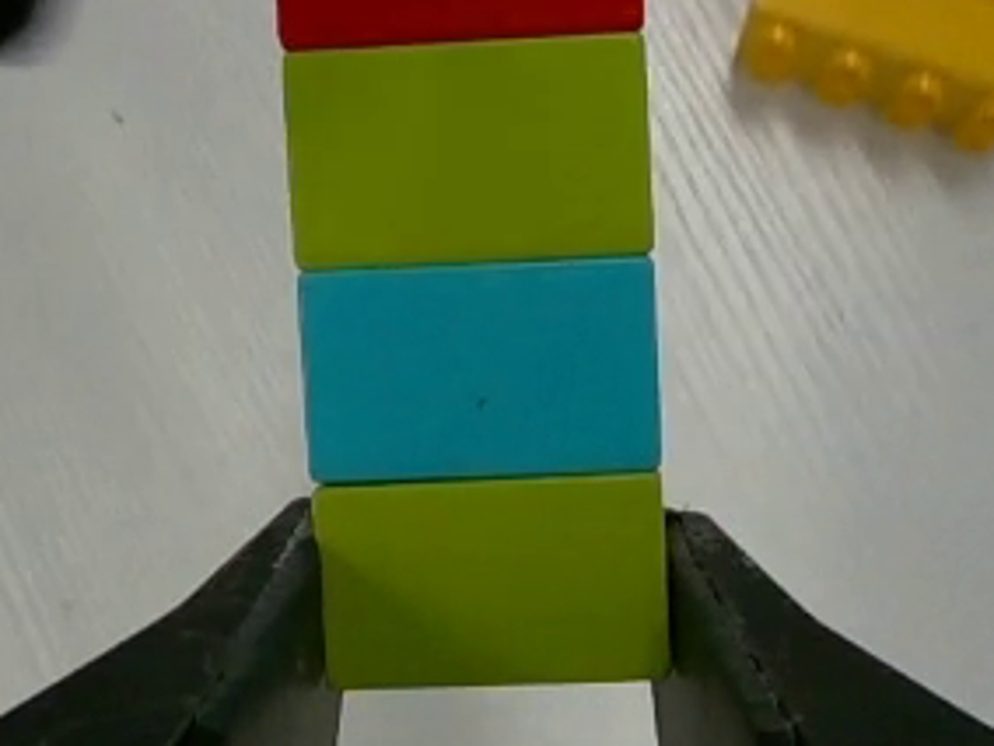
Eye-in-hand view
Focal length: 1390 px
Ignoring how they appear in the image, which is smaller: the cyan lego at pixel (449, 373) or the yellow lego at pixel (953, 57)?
The cyan lego
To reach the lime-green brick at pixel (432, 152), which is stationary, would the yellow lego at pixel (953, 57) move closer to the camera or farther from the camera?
Closer
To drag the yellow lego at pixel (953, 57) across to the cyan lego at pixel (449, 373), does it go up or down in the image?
Down
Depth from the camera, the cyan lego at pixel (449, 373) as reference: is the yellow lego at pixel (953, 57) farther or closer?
Farther
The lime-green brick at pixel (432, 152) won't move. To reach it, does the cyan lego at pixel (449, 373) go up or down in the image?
Up
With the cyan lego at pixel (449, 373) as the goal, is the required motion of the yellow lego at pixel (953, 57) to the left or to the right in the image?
Left
